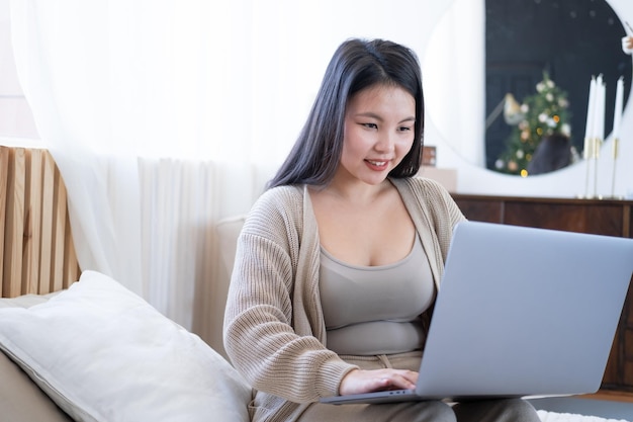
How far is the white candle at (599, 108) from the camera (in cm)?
345.9
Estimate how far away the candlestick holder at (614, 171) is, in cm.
341.4
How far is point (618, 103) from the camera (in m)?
3.479
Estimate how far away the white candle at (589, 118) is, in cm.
347.5
